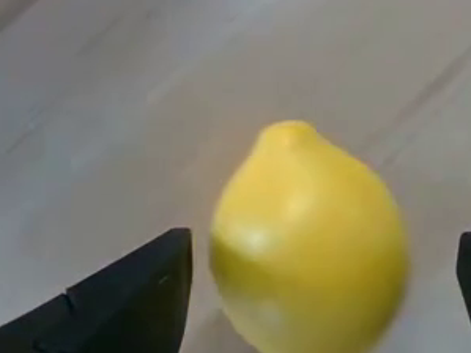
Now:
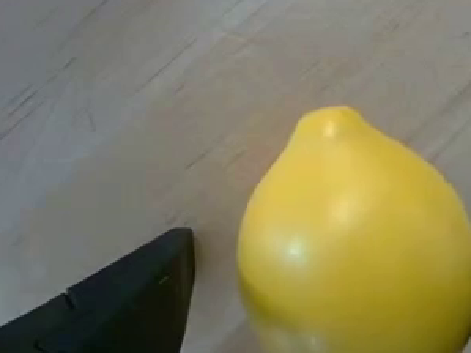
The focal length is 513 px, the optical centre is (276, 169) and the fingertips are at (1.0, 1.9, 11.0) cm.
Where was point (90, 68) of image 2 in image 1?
[98, 80]
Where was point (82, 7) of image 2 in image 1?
[93, 28]
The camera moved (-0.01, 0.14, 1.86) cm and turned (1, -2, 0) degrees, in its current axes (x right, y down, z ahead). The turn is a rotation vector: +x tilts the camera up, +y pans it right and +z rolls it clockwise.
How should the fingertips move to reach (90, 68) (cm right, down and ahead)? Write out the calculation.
Match in image 1: (98, 80)
Lens distortion: small
Without the rotation = (98, 80) rotated by (-1, 2, 0) degrees = (118, 90)
Parallax in x = 118 - 90 = 28 px
Pixels from centre = 118 - 276 = -158 px
Depth = (focal length * move right - pixels from centre * move ahead) / parallax = (513 * (-0.01) - (-158) * 1.86) / 28 = (-5.13 - (-293.88)) / 28 = 288.75 / 28 = 10.3 cm
Right of the camera = (x - centre x) * depth / focal length = (90 - 276) * 10.3 / 513 = -3.7 cm
Down from the camera = (y - centre y) * depth / focal length = (68 - 169) * 10.3 / 513 = -2.0 cm
Offset = (right, down, depth) - fingertips = (-3.7, -2.0, 10.3) - (1.0, 1.9, 11.0) = (-4.7, -3.9, -0.7) cm
Between the fingers? no
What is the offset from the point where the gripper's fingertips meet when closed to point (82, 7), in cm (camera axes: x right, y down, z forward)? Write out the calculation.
Match in image 1: (93, 28)
Lens distortion: small
Without the rotation = (93, 28) rotated by (-1, 2, 0) degrees = (114, 39)
Parallax in x = 114 - 82 = 32 px
Pixels from centre = 114 - 276 = -162 px
Depth = (focal length * move right - pixels from centre * move ahead) / parallax = (513 * (-0.01) - (-162) * 1.86) / 32 = (-5.13 - (-301.32)) / 32 = 296.19 / 32 = 9.3 cm
Right of the camera = (x - centre x) * depth / focal length = (82 - 276) * 9.3 / 513 = -3.5 cm
Down from the camera = (y - centre y) * depth / focal length = (7 - 169) * 9.3 / 513 = -2.9 cm
Offset = (right, down, depth) - fingertips = (-3.5, -2.9, 9.3) - (1.0, 1.9, 11.0) = (-4.5, -4.8, -1.7) cm
Between the fingers? no
